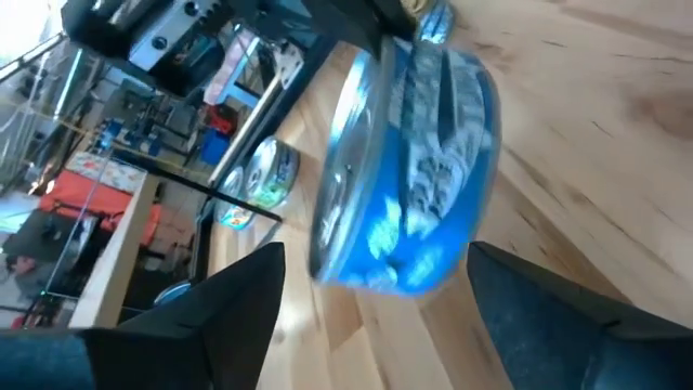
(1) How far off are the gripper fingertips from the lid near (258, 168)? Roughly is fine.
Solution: 0.36 meters
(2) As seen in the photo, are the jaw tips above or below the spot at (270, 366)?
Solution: Above
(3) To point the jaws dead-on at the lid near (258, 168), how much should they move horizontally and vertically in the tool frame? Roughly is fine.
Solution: 0.13 meters to the left, 0.06 meters down
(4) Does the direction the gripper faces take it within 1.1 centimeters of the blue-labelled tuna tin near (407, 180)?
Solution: No
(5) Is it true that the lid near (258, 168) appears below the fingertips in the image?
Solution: No
